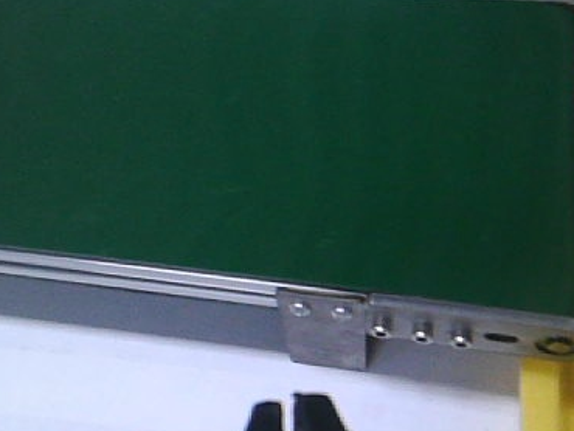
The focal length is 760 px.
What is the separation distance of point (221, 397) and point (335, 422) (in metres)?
0.237

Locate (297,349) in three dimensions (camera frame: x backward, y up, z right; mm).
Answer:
(-322, -57, 4)

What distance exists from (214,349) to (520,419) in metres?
0.134

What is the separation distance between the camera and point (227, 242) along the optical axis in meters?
0.289

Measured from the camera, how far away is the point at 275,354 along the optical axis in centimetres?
33.9

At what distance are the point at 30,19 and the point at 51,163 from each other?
0.085m

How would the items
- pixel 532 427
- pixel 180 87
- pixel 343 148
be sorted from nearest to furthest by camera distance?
pixel 532 427 → pixel 343 148 → pixel 180 87

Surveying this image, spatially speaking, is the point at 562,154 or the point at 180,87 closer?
the point at 562,154

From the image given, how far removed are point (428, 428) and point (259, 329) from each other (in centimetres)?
8.6

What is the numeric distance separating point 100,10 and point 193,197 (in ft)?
0.379

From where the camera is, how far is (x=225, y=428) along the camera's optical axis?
32.3cm

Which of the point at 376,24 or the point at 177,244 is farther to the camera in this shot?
the point at 376,24

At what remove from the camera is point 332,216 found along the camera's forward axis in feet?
0.957

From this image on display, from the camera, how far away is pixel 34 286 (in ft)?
1.201

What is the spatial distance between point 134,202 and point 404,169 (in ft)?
0.351

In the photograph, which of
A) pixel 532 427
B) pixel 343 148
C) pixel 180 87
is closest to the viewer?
pixel 532 427

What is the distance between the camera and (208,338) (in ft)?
1.134

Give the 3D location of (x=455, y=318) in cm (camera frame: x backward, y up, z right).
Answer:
(-26.8, -3.6, 5.9)

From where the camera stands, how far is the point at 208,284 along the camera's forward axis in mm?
287

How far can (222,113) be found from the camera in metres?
0.322

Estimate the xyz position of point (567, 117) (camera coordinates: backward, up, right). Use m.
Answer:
(-0.308, 0.039, 0.111)

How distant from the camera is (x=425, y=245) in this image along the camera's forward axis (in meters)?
0.282

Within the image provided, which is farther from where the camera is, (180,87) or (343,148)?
(180,87)
